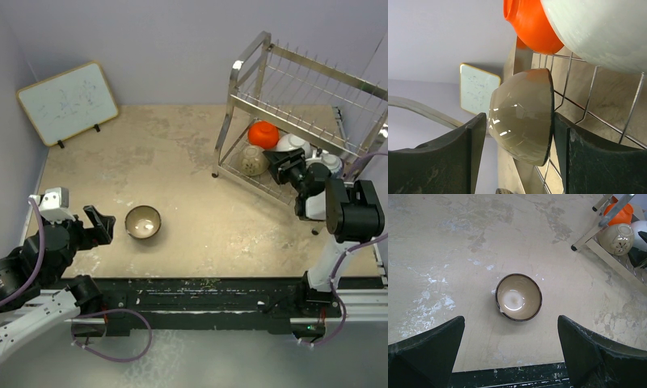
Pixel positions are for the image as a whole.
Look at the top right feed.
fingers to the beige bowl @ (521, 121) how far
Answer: 2.6 centimetres.
